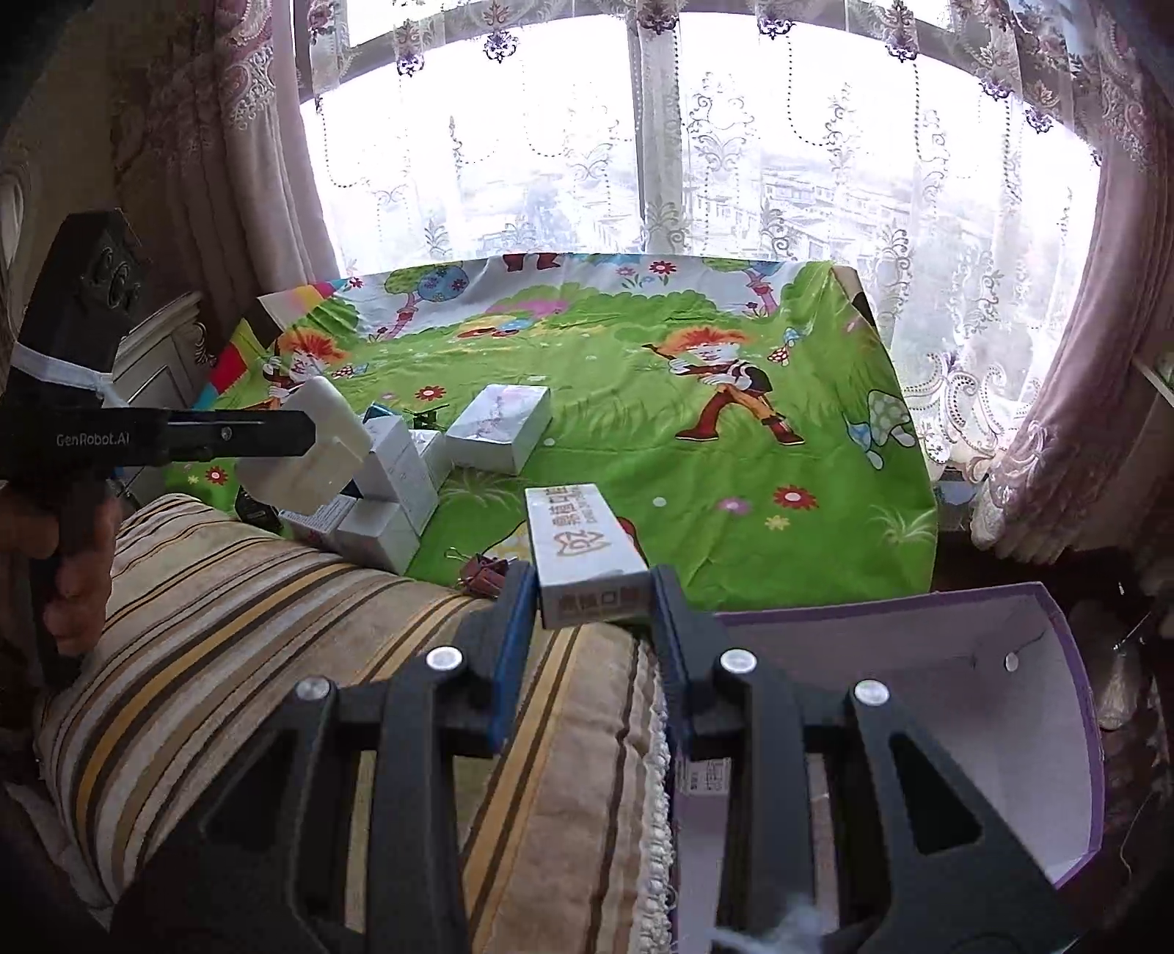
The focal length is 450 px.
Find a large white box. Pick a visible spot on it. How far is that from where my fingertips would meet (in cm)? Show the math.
Where the fingertips would meet: pixel (598, 580), depth ≈ 12.9 cm
Large white box: pixel (495, 435), depth ≈ 36.0 cm
Forward = object depth - fingertip depth = 36.0 - 12.9 = 23.1 cm
Right of the fingertips ≈ -8.1 cm
Down from the fingertips ≈ -5.3 cm
Total distance = sqrt(forward^2 + right^2 + down^2) = sqrt(23.1^2 + (-8.1)^2 + (-5.3)^2) = 25.0 cm
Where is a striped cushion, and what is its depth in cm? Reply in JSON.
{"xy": [221, 614], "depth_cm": 16.4}
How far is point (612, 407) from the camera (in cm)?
44.4
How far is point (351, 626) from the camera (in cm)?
18.4
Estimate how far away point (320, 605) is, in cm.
19.5
